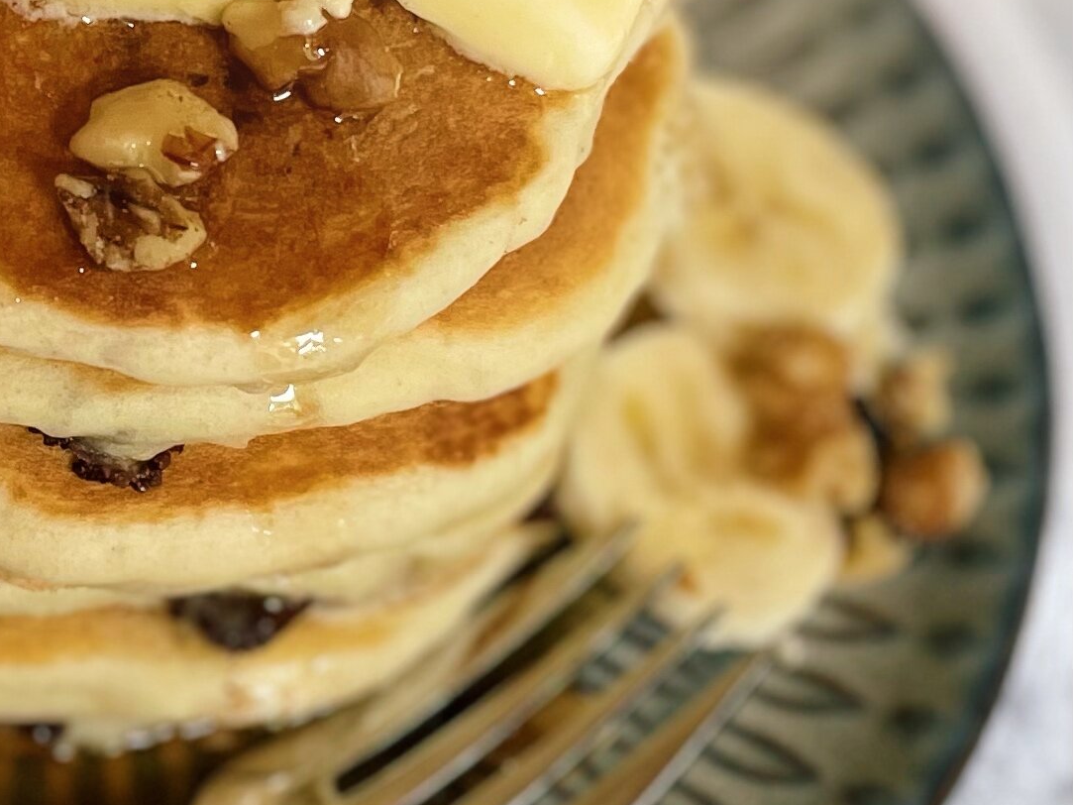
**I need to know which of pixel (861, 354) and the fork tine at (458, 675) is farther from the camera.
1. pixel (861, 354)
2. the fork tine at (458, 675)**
1

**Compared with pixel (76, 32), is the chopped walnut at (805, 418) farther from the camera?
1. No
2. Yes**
2

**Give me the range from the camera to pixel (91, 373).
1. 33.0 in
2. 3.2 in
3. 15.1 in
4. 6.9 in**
4

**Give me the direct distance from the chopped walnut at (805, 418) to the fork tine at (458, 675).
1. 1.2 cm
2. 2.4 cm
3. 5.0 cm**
3

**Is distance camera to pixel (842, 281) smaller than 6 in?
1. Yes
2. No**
2

